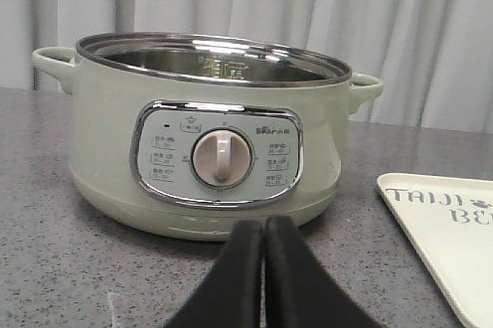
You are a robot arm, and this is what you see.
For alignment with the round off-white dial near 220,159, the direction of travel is left.
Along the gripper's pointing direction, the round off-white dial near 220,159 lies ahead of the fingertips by 7in.
